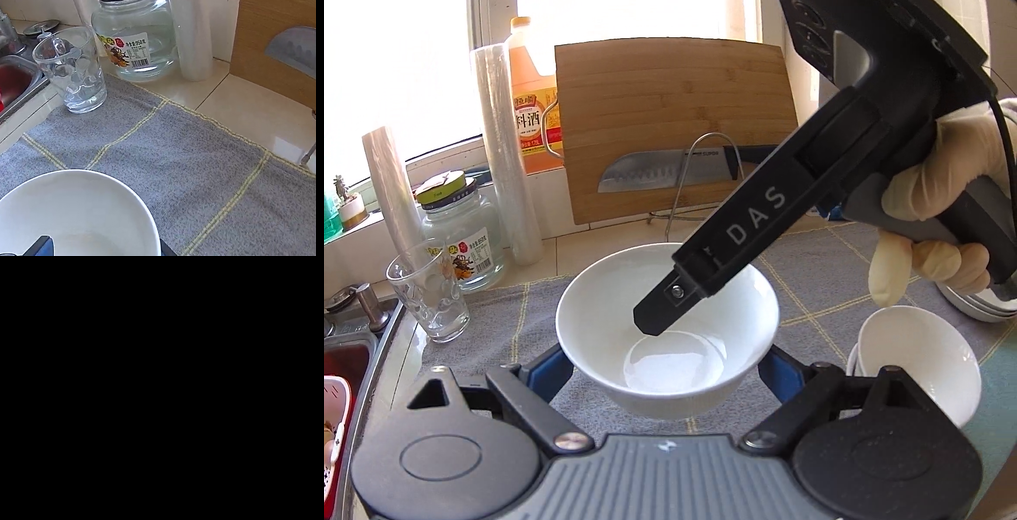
How far is the point at (70,235) from the cloth at (191,157)?
184 mm
How far away does the cloth at (191,157) sit from the point where this was shot?
313 mm
The point at (189,221) is how far from the point at (63,226)?
143 mm
Please tell me the depth of the point at (189,221) as seen from the camera.
266 mm
How far is the point at (162,136) from me, looking through this camera?
348 mm
Depth estimate for the point at (147,98), please.
395 mm
how far away is the point at (214,210) from the camera in this shot
271 mm
At what distance from the camera does the point at (63,226) appear?
153 mm
